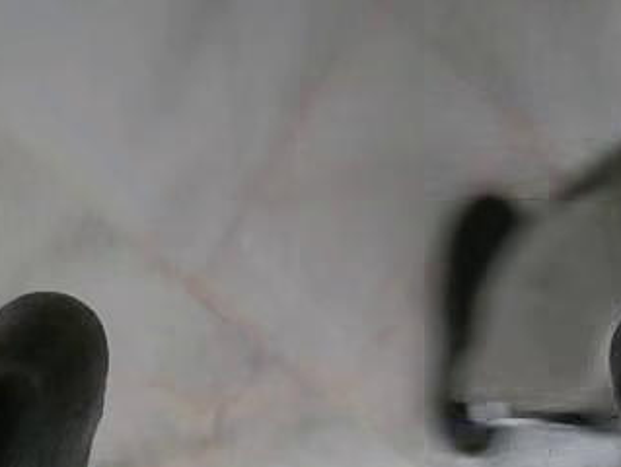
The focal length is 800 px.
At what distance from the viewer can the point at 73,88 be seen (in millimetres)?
598

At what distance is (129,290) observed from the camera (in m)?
0.607

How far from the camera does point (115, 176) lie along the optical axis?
60.1 centimetres

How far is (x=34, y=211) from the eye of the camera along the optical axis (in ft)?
1.990

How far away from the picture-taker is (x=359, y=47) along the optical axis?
58.3 cm

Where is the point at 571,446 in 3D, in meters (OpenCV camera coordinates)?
(0.198, 0.162, 0.592)

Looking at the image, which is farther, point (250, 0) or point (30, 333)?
point (250, 0)

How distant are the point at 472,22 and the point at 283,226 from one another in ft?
0.653

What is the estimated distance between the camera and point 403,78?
0.583 metres

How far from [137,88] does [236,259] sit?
146 millimetres

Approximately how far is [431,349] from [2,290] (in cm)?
33.3

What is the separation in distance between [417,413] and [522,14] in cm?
30.1

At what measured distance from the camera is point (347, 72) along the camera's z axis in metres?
0.585

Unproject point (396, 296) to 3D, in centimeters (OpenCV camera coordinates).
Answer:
(6.4, 4.8, 59.3)

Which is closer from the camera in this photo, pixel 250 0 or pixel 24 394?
pixel 24 394

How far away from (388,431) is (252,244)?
6.96 inches

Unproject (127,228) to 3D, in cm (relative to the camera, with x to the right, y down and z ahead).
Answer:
(-13.9, -0.3, 60.3)

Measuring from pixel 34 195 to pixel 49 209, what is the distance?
16 mm

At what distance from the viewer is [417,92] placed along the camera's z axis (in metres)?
0.583

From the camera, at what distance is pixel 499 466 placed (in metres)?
0.597

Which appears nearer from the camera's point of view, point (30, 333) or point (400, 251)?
point (30, 333)
